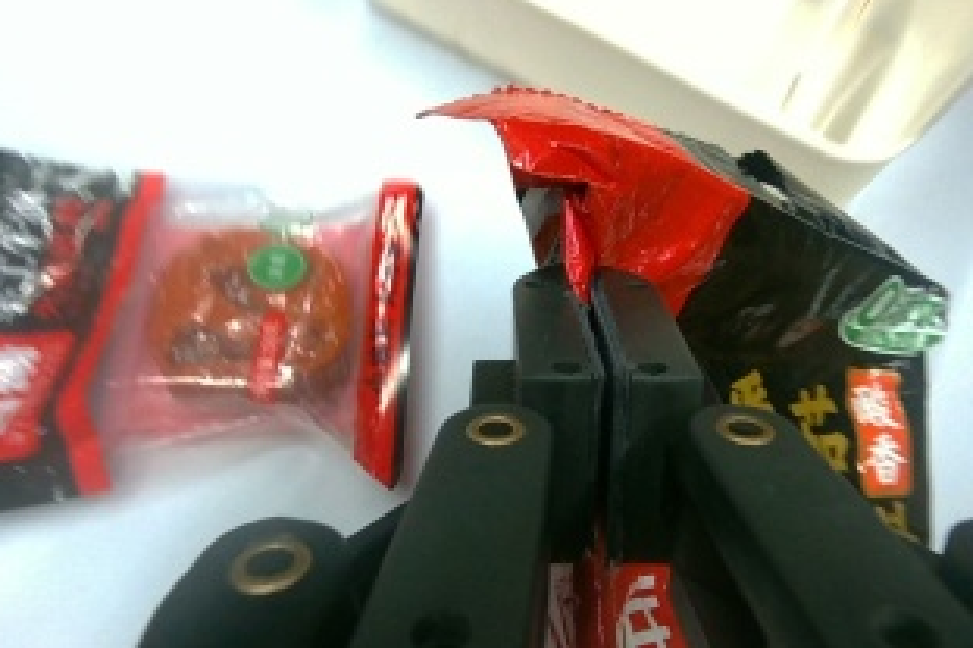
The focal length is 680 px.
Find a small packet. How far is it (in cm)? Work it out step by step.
Location: (264, 317)
Edges: (125, 311), (408, 335)
Size in the image = √((408 - 125)² + (335 - 311)²) = 284 px
Actual size ≈ 8.6 cm
Distance = focal length · actual size / size in the image = 680 · 8.6 / 284 = 20.6 cm
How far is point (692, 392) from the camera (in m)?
0.08
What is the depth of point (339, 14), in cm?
28.0
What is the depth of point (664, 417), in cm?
8.4
